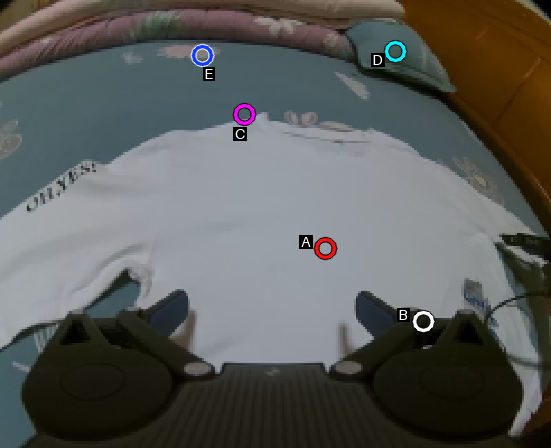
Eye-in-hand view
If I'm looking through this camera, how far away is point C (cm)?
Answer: 32.7 centimetres.
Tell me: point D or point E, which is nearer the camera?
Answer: Point E.
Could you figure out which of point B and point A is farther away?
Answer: Point A.
